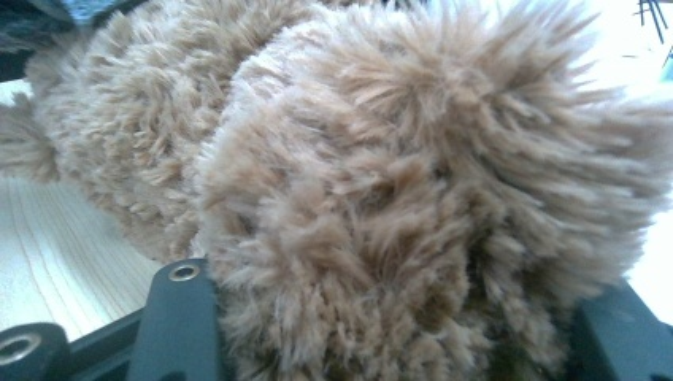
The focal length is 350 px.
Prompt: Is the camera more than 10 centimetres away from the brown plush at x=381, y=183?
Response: No.

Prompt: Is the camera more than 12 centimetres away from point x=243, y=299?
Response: No.

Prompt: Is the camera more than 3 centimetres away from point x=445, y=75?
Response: Yes.

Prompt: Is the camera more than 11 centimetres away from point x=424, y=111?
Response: No.

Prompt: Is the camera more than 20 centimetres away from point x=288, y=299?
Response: No.

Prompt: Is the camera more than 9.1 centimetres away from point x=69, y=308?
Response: Yes.

